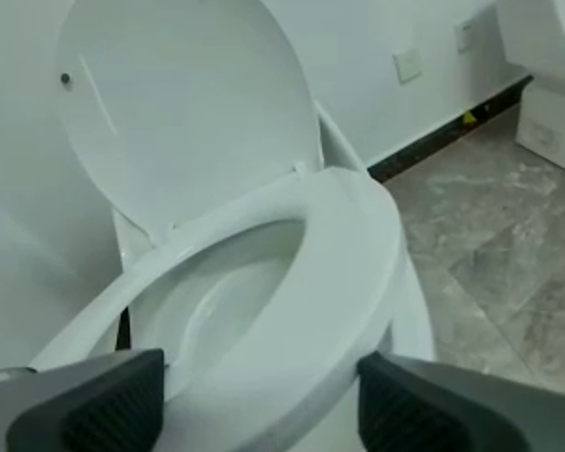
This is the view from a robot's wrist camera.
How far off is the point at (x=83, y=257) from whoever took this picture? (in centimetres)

82.1 cm.

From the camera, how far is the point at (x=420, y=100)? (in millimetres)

822 mm.

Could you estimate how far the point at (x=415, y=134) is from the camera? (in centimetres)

89.3 cm.

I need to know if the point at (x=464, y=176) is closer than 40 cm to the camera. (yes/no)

No.

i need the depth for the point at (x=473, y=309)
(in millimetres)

588 mm.

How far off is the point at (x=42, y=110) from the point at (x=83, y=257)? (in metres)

0.492 m.

